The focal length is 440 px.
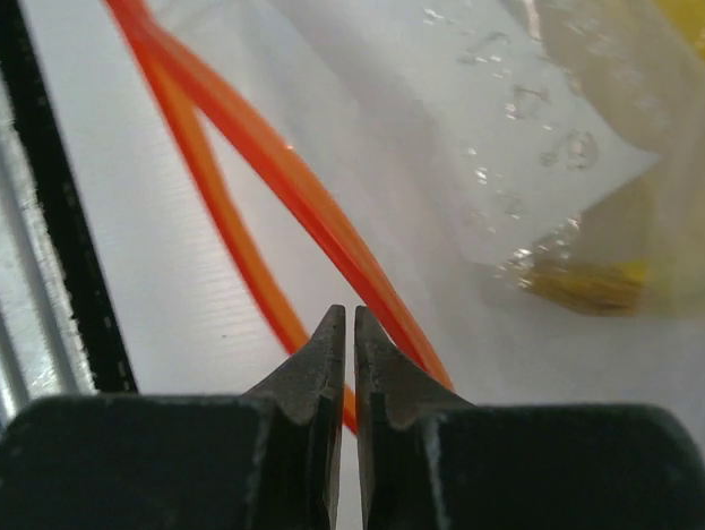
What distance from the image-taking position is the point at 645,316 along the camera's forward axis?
19.6 cm

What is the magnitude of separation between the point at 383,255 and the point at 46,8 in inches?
7.79

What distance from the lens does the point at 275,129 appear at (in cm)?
20.3

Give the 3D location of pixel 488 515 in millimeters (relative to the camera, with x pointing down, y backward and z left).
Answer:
(17, -30, -9)

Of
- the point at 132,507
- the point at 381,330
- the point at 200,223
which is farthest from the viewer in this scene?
the point at 200,223

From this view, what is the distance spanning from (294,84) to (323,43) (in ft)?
0.071

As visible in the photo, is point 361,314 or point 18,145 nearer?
point 361,314

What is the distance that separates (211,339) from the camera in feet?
0.730

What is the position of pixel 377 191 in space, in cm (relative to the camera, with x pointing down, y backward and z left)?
(-3.3, -20.1, -1.1)

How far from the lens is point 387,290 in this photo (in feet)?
0.666

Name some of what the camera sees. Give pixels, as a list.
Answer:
- zip-top bag [532, 127]

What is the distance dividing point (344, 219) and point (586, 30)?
0.161 metres

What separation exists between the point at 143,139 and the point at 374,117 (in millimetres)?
112

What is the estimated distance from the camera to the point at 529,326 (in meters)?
0.204

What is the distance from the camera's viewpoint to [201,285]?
0.219 meters

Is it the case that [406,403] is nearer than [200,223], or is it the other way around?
[406,403]

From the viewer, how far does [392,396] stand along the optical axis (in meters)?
0.076

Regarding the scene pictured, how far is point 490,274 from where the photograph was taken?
20.2 cm
